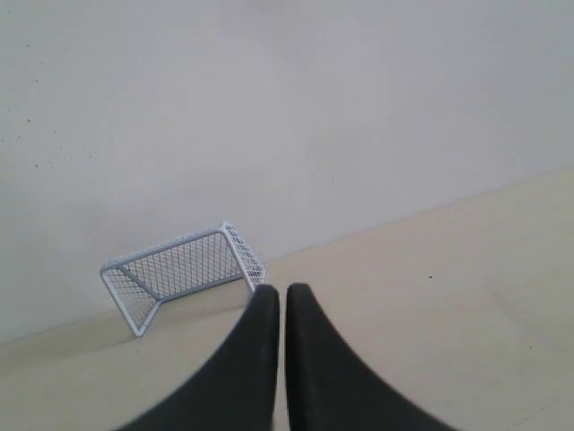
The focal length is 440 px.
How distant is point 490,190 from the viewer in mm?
696

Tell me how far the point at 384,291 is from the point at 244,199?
267 mm

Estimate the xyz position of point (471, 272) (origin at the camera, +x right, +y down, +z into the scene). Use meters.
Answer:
(0.221, 0.090, 0.530)

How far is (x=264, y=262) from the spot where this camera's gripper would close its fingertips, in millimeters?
639

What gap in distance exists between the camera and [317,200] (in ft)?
2.314

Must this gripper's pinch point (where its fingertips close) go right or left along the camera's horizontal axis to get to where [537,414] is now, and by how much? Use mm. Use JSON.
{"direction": "right", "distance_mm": 191}

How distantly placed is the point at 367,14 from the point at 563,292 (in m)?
0.409

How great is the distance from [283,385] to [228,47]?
22.67 inches

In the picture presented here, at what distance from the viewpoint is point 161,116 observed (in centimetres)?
65.5

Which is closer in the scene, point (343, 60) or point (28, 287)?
point (343, 60)

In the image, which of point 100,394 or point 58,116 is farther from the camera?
point 58,116

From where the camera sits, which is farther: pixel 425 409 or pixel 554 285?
pixel 554 285

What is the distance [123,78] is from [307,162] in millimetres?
292

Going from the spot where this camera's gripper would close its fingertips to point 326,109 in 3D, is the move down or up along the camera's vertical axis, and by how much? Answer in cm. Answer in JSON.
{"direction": "up", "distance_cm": 16.1}

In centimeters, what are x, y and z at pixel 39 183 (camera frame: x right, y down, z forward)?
(-38.4, -2.1, 69.7)

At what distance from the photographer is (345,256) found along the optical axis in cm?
68.1

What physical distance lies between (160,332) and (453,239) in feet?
1.473

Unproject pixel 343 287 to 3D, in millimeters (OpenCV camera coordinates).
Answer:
(79, 123, 601)

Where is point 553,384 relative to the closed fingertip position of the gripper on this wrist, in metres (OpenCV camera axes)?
(0.214, 0.117, 0.234)

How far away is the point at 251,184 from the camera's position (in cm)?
69.5

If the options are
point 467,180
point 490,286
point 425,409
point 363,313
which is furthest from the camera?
point 467,180

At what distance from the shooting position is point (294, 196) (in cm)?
70.3

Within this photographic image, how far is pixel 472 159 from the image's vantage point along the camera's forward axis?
2.216 ft

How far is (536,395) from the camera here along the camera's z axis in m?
0.350

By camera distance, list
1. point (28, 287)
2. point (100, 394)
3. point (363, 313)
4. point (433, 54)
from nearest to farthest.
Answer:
1. point (363, 313)
2. point (100, 394)
3. point (433, 54)
4. point (28, 287)

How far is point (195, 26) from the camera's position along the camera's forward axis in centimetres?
60.5

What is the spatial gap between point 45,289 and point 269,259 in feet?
1.300
